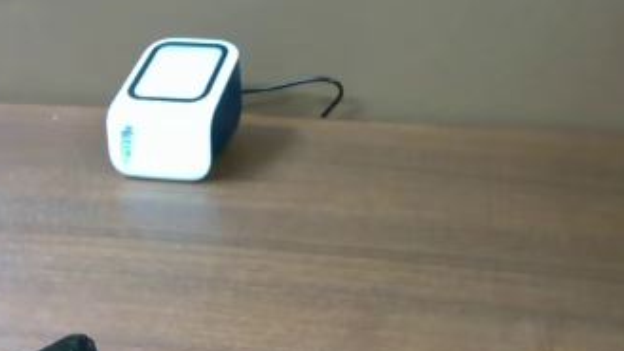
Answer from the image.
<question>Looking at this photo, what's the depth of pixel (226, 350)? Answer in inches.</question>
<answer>Around 14.3 in.</answer>
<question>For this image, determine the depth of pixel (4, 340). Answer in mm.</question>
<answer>Around 384 mm.</answer>
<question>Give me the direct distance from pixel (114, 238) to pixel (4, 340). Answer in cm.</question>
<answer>Around 10.5 cm.</answer>
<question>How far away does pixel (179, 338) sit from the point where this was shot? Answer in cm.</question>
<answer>Around 37.4 cm.</answer>
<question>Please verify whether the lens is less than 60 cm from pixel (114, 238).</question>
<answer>Yes.</answer>
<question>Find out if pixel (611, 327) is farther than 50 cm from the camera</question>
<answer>No.</answer>
